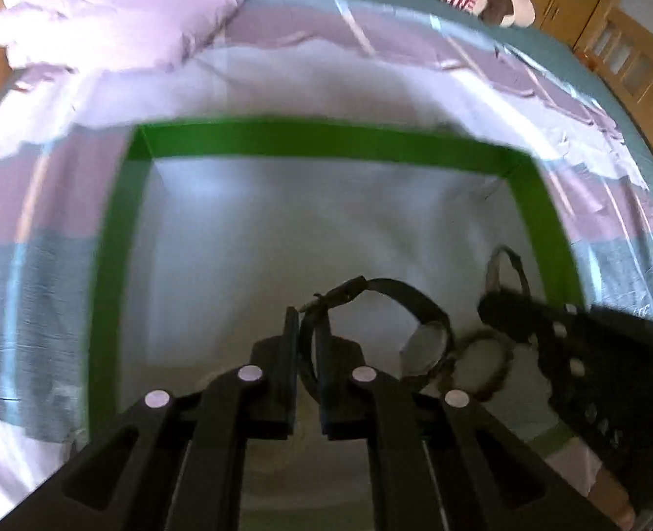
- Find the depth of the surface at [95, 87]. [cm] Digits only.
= 22.9
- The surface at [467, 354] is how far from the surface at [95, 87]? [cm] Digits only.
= 46.3
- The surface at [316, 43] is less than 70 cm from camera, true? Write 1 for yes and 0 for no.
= 1
